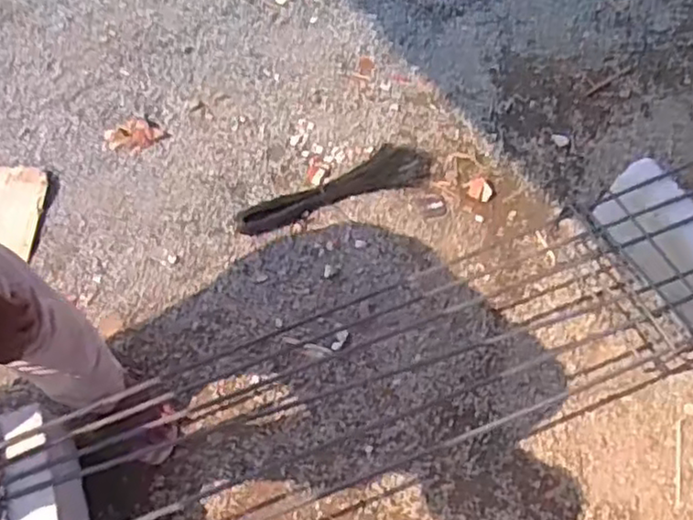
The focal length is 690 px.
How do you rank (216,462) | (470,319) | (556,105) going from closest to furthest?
(216,462) → (470,319) → (556,105)

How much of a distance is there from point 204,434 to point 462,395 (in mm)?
524

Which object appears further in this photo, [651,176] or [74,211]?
[74,211]

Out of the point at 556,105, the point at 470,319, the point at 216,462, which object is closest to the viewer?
the point at 216,462

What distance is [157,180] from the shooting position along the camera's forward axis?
1.654 m

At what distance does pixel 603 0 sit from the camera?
195.3cm

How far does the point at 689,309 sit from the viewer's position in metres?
1.341

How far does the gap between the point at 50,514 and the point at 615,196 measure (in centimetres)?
118.4

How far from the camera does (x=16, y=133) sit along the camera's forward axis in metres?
1.725

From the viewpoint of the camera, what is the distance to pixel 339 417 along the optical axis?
1384 mm

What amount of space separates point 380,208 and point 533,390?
1.739 ft

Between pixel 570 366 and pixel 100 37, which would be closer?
pixel 570 366

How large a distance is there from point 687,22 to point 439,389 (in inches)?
50.74

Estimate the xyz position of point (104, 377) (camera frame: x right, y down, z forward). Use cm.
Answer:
(-43.2, 21.0, 123.8)

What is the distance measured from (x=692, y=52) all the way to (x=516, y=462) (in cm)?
123.6

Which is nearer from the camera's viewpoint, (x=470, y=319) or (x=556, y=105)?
(x=470, y=319)

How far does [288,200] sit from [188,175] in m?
0.253

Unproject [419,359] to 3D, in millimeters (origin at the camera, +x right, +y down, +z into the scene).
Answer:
(153, 208, 1452)

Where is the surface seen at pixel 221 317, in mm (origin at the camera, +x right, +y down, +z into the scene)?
(-267, 123, 1487)

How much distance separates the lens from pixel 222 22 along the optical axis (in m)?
1.909

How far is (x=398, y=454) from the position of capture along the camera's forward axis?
53.53 inches

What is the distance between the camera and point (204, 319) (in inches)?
58.48

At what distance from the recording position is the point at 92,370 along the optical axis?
3.971ft
